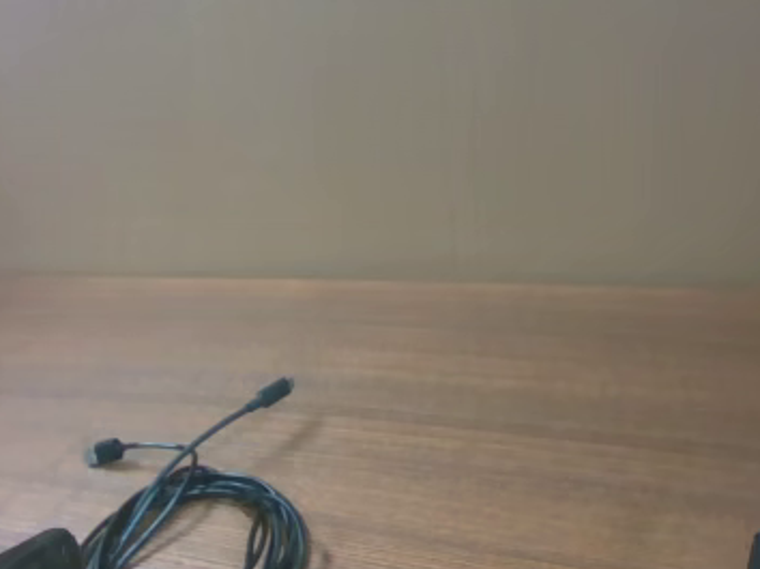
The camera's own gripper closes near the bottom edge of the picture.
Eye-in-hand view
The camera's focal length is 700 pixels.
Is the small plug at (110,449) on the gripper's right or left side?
left
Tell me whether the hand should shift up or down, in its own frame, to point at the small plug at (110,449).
down
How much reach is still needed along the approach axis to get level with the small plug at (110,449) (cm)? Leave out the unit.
31
